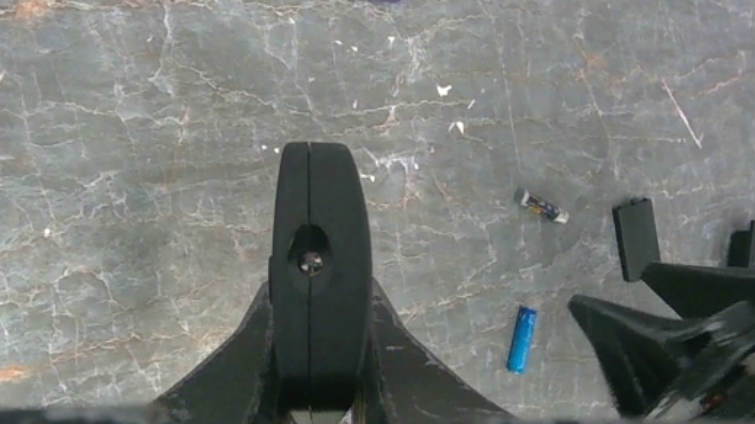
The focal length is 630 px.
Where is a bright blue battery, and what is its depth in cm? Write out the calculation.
Pixel: (525, 321)
Opposite edges: (515, 372), (529, 307)
Apparent span = sqrt((529 - 515)^2 + (372 - 307)^2) = 66 px
True span: about 4.2 cm
Distance from the camera = focal length * true span / apparent span = 630 * 4.2 / 66 = 40.1 cm
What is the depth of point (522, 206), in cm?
41.5
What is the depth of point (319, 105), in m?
0.352
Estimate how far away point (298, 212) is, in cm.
8.6
